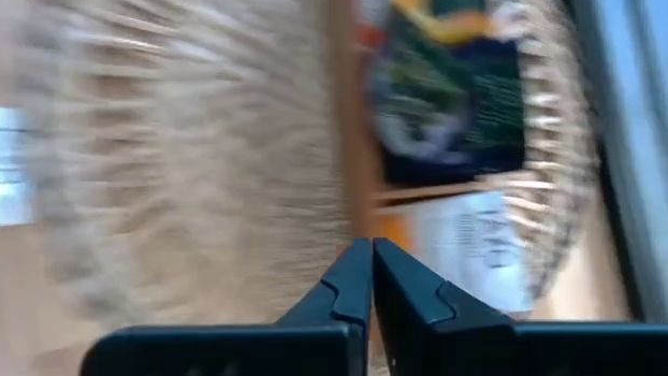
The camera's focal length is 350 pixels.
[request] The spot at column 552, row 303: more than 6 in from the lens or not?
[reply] Yes.
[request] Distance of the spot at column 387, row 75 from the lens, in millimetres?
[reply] 179 mm.
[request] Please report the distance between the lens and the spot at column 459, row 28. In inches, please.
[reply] 6.7 in.
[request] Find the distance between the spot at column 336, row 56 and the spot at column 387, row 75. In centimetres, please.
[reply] 3.5 cm.
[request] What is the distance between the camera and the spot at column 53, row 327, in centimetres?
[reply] 19.6 cm.
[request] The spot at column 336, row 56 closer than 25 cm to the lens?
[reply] Yes.
